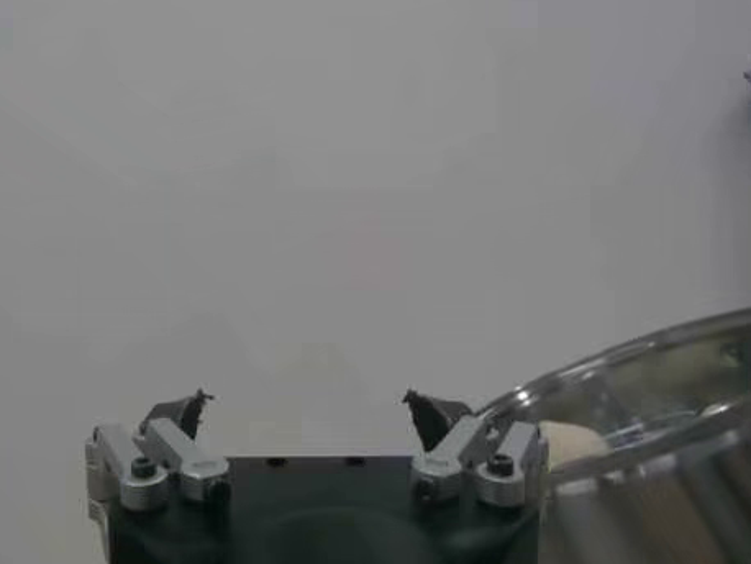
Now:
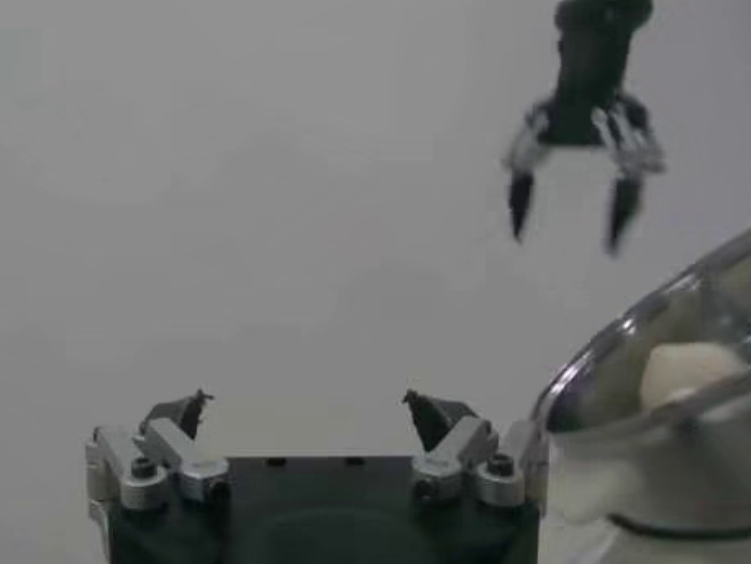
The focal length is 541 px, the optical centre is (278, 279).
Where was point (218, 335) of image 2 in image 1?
[151, 320]
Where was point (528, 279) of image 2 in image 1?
[452, 335]
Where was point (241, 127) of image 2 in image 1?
[222, 126]
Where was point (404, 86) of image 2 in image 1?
[383, 128]
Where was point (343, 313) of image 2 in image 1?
[275, 327]
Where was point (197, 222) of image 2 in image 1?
[156, 206]
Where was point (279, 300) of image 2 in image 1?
[218, 301]
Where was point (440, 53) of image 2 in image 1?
[423, 106]
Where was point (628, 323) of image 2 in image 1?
[525, 396]
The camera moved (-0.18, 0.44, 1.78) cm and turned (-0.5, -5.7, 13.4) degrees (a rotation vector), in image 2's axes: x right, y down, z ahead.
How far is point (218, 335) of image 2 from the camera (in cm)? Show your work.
In image 1: (151, 320)
Lens distortion: small
Corrected for the turn = (151, 320) rotated by (0.5, 5.7, -13.4) degrees = (218, 336)
Shift in y = 336 − 335 = 1 px, too small to triangulate
Estimated depth ≈ 69.7 cm
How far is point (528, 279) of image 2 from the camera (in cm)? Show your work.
In image 1: (452, 335)
Lens distortion: small
Corrected for the turn = (452, 335) rotated by (0.5, 5.7, -13.4) degrees = (521, 282)
Shift in x = 521 − 528 = -7 px, too small to triangulate
Estimated depth ≈ 71.5 cm
